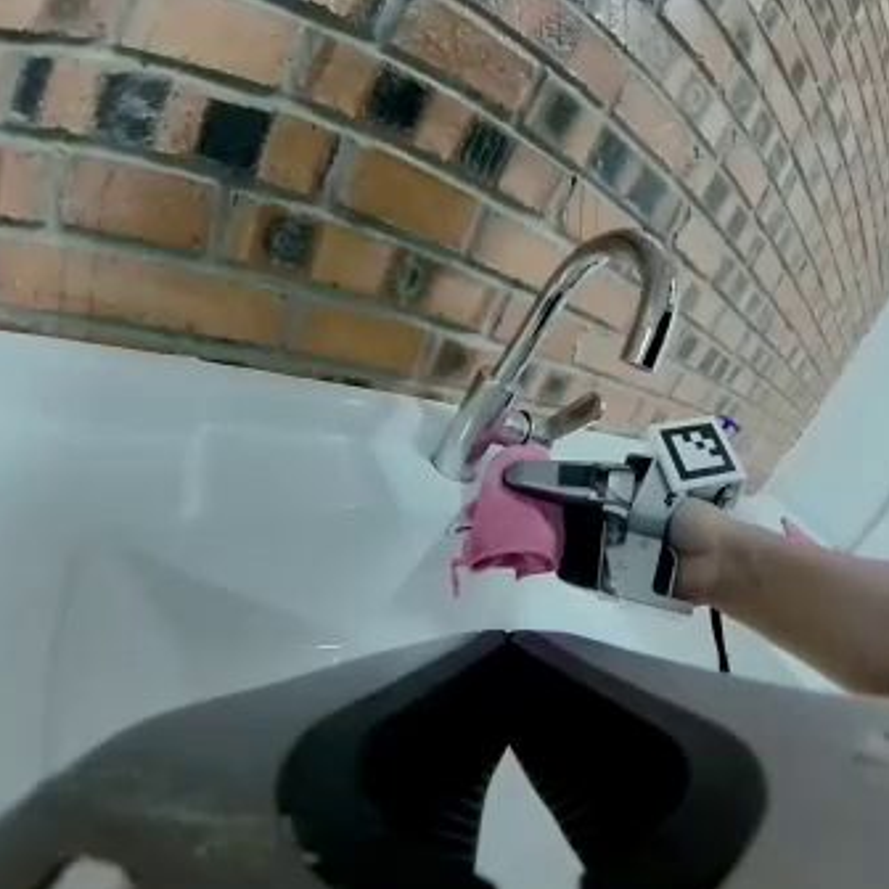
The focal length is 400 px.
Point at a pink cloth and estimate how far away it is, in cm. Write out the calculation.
Position in the image: (514, 533)
Edges: (466, 519), (562, 519)
Span in pixels = 562 - 466 = 96 px
Physical span ~ 7.9 cm
Distance = focal length * physical span / span in pixels = 400 * 7.9 / 96 = 32.9 cm
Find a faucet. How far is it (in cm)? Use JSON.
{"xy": [490, 416], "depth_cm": 35.6}
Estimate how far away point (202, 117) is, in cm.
18.9
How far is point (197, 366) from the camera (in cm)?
27.8
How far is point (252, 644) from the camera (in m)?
0.20
